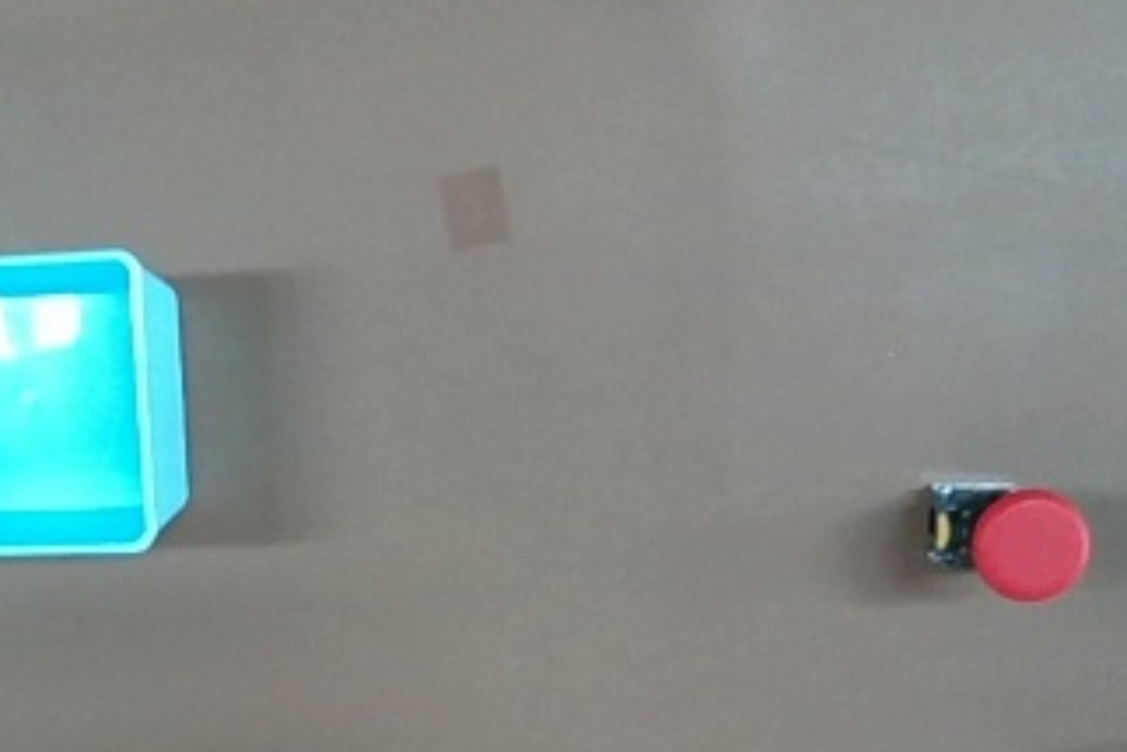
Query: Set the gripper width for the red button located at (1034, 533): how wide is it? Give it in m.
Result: ~0.040 meters
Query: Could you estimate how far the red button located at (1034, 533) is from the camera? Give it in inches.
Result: ~18.1 inches
